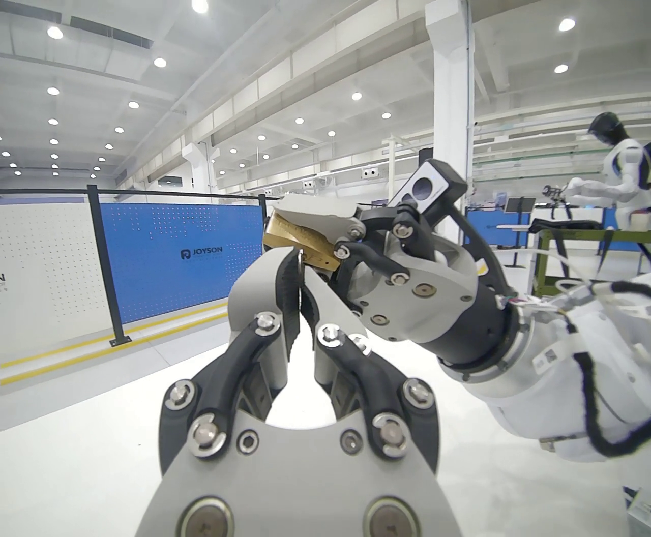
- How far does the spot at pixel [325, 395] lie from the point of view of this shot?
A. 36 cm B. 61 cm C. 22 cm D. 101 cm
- A. 36 cm
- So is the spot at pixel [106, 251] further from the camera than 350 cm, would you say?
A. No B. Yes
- A. No
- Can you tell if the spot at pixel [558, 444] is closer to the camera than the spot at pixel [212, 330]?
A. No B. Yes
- B. Yes
